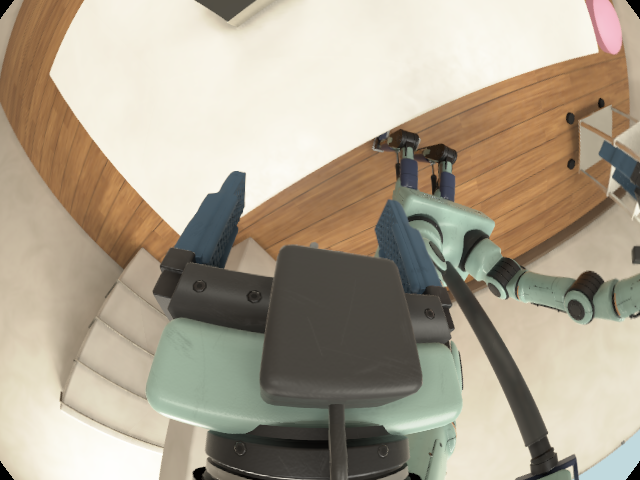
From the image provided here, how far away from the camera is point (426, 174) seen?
1364 millimetres

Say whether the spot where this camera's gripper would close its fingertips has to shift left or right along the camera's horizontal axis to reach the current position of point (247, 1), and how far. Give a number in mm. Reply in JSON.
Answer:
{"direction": "left", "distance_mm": 118}

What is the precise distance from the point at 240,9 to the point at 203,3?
0.08m

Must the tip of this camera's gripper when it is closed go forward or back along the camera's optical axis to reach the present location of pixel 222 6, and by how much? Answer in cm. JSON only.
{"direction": "forward", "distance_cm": 6.1}

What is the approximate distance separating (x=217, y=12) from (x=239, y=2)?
0.04 meters

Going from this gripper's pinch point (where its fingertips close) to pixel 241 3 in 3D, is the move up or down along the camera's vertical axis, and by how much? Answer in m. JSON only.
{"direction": "up", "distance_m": 0.367}

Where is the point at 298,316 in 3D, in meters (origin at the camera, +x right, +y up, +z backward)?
(-0.004, -0.014, -0.042)

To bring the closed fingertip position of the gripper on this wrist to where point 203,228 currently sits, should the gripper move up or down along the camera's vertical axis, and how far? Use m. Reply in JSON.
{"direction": "down", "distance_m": 0.021}

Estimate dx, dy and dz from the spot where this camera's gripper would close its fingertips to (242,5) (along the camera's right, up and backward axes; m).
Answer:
(-0.127, 0.369, -0.081)

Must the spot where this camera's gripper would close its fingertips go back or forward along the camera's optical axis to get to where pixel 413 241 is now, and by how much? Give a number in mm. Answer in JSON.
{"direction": "back", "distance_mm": 34}

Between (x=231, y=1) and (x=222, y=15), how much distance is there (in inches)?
1.26

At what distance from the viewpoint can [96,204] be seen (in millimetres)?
1501

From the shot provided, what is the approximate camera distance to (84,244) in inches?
66.00

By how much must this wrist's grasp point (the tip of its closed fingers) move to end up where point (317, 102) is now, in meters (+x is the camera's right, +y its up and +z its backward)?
(-0.002, 0.259, -0.272)

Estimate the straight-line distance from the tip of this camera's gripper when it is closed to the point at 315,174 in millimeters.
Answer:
1299

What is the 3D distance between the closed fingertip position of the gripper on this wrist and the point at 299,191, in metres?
1.36

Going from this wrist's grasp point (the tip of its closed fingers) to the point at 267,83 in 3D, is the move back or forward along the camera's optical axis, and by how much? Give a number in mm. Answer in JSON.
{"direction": "forward", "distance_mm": 244}

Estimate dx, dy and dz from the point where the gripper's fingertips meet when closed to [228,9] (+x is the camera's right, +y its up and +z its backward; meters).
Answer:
(-0.148, 0.355, -0.075)

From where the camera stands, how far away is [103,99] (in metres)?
0.36

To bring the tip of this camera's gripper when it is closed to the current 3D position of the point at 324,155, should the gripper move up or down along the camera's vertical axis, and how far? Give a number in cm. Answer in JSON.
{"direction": "up", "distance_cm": 16.5}
